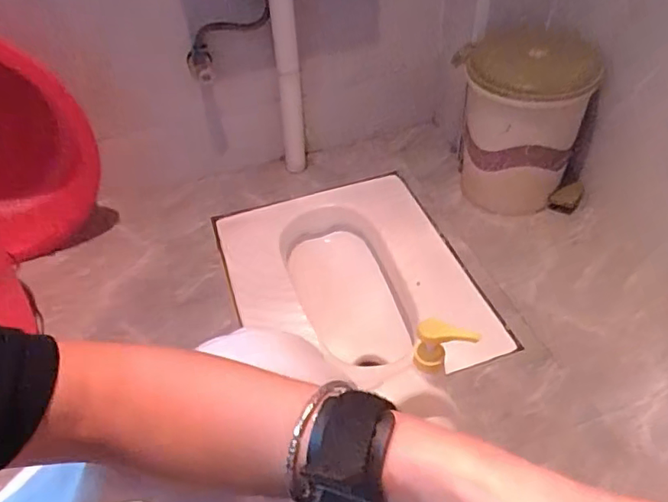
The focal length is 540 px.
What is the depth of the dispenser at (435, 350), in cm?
59.6
